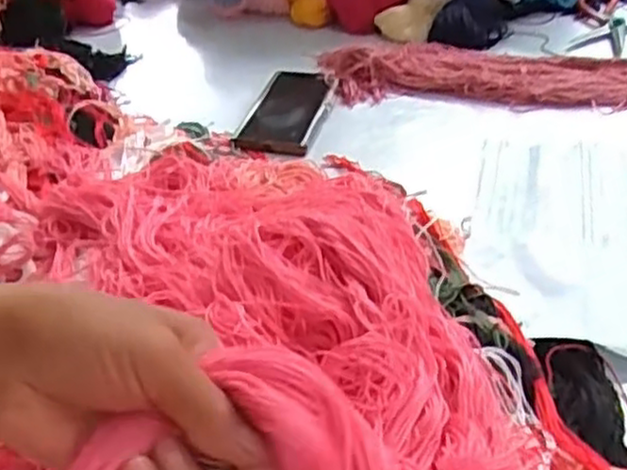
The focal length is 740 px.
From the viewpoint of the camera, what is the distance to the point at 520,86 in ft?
2.548

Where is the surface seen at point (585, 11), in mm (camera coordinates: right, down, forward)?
(354, -292, 990)

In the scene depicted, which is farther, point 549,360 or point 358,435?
point 549,360

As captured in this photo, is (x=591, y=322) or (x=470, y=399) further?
(x=591, y=322)

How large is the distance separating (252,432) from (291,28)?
0.761 meters

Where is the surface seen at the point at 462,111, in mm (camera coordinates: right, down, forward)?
(150, -125, 762)

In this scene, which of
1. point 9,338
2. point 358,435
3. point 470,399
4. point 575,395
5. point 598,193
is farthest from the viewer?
point 598,193

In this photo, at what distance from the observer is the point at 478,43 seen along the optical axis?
2.919ft

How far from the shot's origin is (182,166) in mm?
546

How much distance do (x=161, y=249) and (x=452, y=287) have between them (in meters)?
0.184

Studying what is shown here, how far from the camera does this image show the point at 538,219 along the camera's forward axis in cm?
58.8

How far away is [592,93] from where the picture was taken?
78.0 cm

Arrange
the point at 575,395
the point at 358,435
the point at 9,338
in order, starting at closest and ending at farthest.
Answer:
1. the point at 9,338
2. the point at 358,435
3. the point at 575,395

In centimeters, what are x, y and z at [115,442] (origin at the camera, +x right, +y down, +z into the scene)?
(-7.5, 7.9, 28.0)

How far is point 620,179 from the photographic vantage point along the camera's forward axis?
646 mm

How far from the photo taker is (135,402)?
278mm

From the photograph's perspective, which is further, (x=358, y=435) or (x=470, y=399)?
(x=470, y=399)

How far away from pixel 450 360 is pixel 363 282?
2.36 inches

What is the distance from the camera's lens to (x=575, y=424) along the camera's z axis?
41.2 cm

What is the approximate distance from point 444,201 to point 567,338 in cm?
18.1

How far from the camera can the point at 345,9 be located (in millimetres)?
939

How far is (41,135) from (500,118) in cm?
43.9

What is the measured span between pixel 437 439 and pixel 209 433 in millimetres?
112
